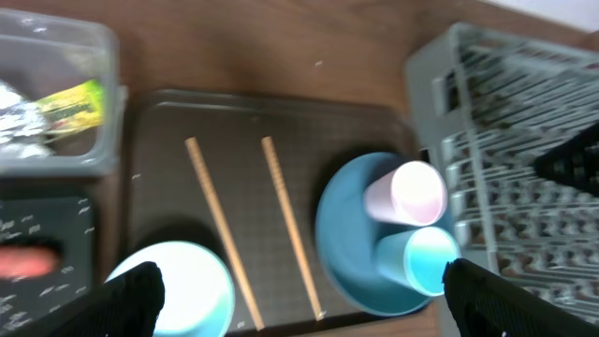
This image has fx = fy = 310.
required jaw opening for the small pink cup at (406, 196): 2.8in.
the small pink cup at (406, 196) range from camera: 14.9in.
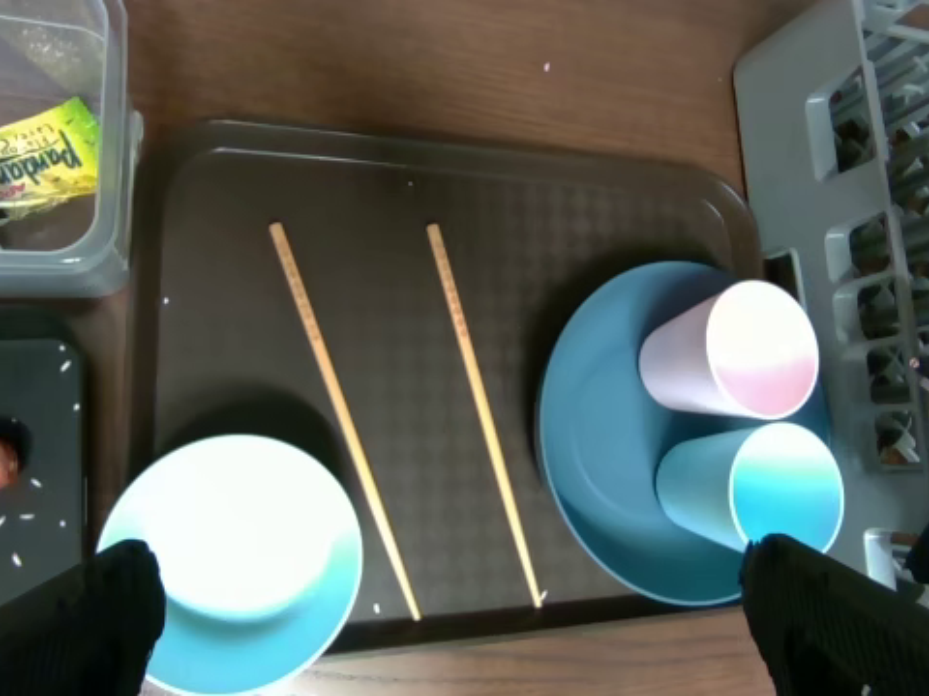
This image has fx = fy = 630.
the small pink cup at (728, 356) range from camera: 14.2in.
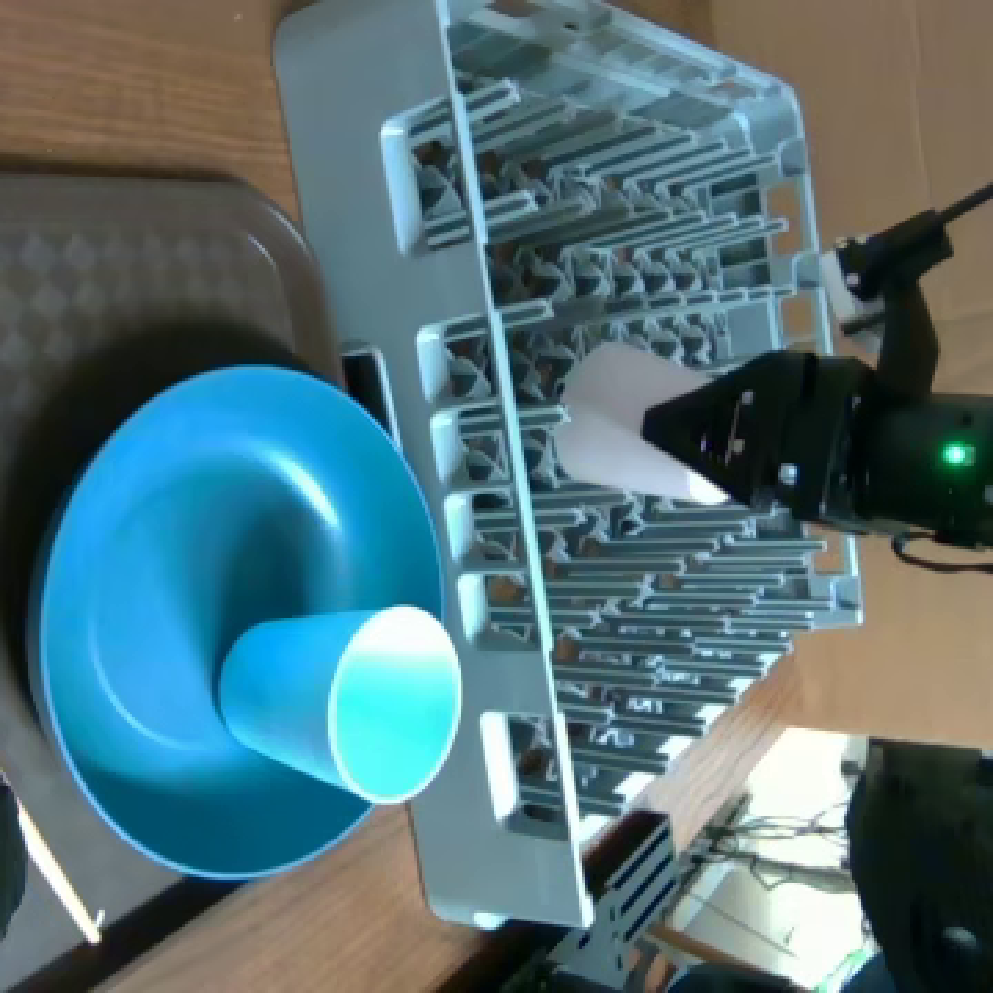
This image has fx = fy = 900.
the round blue plate at (244, 519) range from camera: 15.8in.
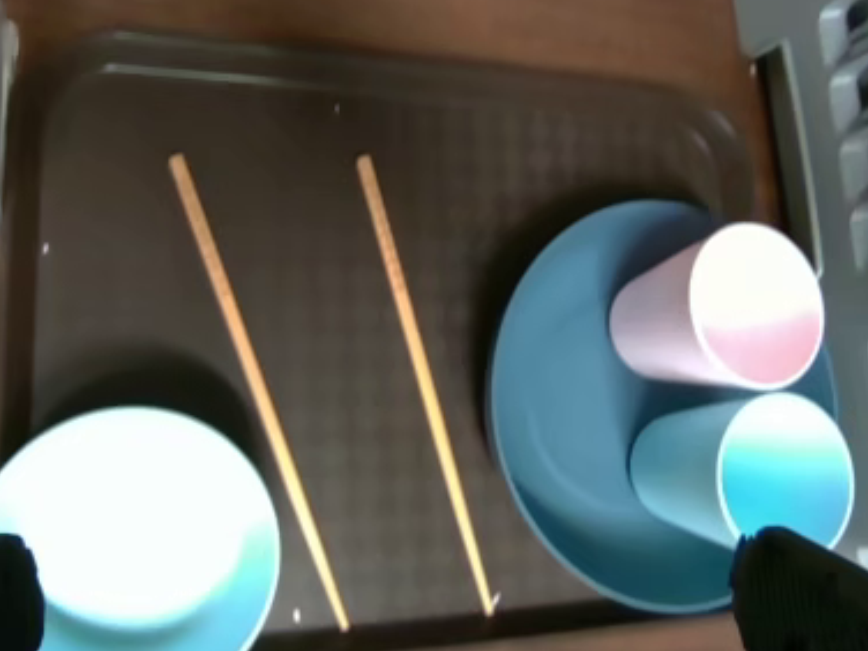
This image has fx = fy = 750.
the brown tray at (506, 151) range from camera: 16.4in.
